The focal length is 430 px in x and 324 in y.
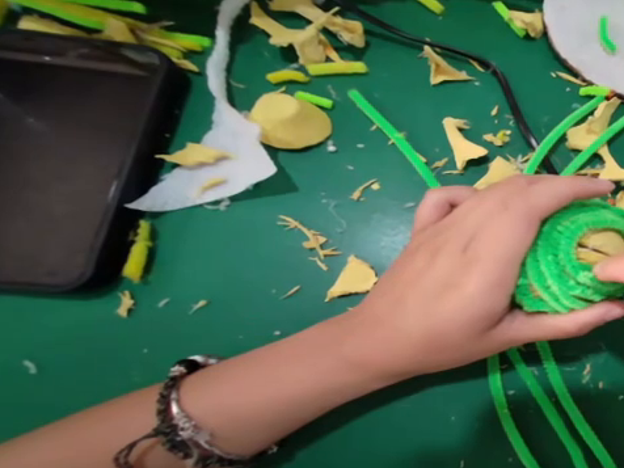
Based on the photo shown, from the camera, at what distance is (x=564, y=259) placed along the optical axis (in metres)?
0.12

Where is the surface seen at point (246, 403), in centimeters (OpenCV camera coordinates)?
(-2.4, 8.4, 18.4)

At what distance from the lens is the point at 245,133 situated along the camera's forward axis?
277 mm

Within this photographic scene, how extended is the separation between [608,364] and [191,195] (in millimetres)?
242

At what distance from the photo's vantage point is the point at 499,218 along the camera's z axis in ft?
0.43

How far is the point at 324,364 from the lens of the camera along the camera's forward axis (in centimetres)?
17.6

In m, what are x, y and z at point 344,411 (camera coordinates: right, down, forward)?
(0.010, 0.113, 0.217)

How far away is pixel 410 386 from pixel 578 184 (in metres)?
0.15

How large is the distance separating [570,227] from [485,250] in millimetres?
31

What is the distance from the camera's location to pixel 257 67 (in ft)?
0.98

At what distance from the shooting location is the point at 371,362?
0.540 ft

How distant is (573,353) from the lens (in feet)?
0.60

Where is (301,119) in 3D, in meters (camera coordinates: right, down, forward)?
(-0.003, -0.077, 0.265)

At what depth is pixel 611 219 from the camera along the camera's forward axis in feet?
0.43

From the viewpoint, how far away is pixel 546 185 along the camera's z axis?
0.425 ft
